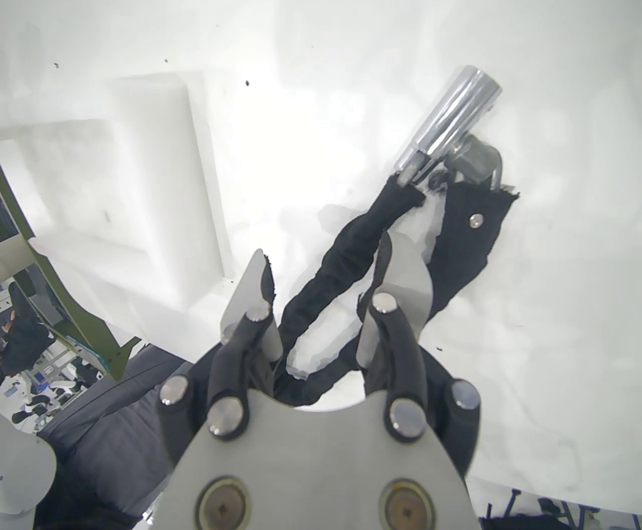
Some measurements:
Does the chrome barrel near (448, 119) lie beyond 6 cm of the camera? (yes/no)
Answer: yes
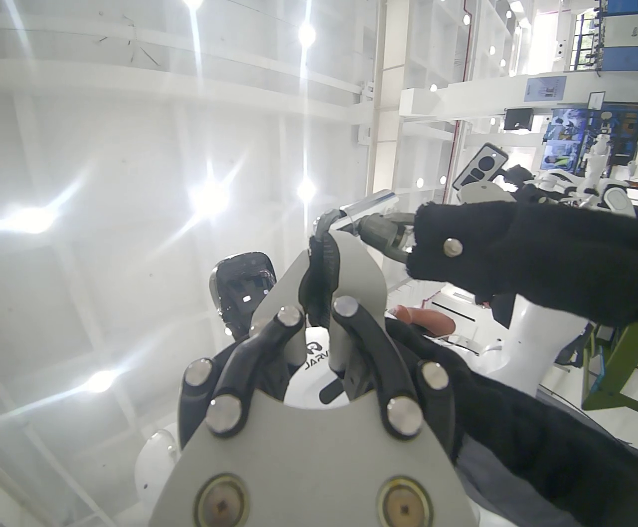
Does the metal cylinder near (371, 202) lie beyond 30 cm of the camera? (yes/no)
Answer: no
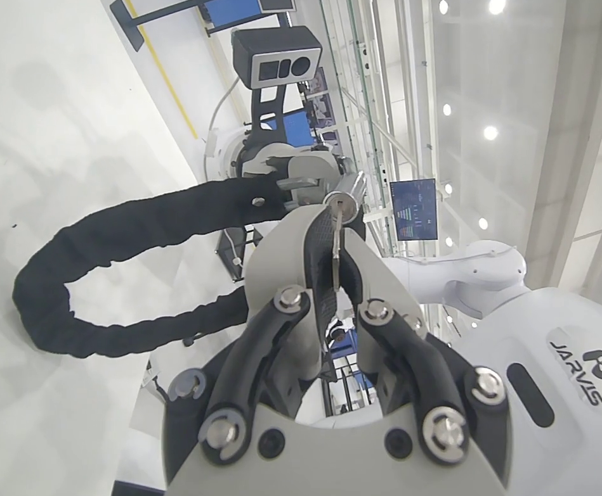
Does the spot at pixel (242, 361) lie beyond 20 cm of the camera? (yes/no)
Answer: no
